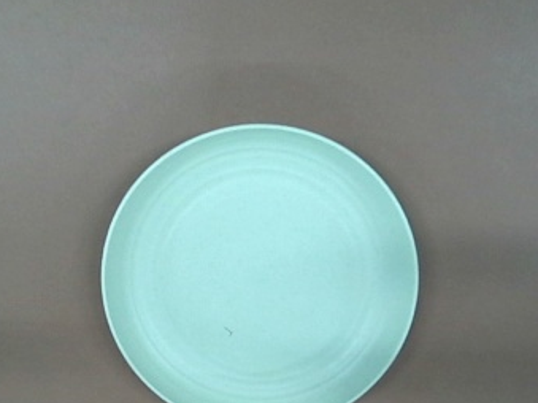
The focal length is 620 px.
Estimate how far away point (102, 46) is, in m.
0.42
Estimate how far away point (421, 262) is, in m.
0.45
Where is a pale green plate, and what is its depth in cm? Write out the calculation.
Position in the image: (259, 254)
Opposite edges: (102, 278), (416, 278)
Apparent size = 416 - 102 = 314 px
True size ≈ 22.5 cm
Distance = focal length * true size / apparent size = 620 * 22.5 / 314 = 44.4 cm
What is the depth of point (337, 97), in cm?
42.7
